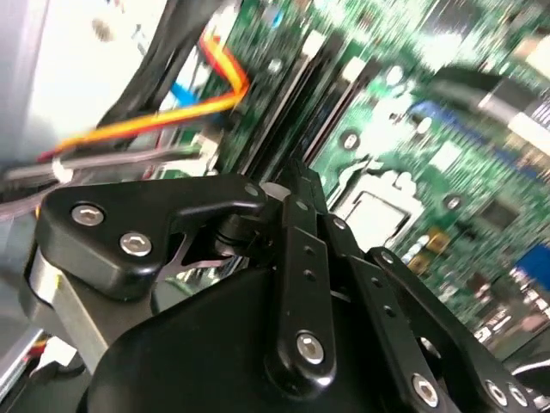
In the depth comparison of the surface at (233, 244) and the surface at (437, 91), the closer one is the surface at (233, 244).
The camera sees the surface at (186, 161) at a depth of 15.7 cm.
The surface at (111, 135) is at a depth of 13.1 cm.
The depth of the surface at (459, 206) is 20.3 cm.
The surface at (70, 135) lies at roughly 20.3 cm from the camera.
The range from the camera to the surface at (28, 327) is 14.1 cm.
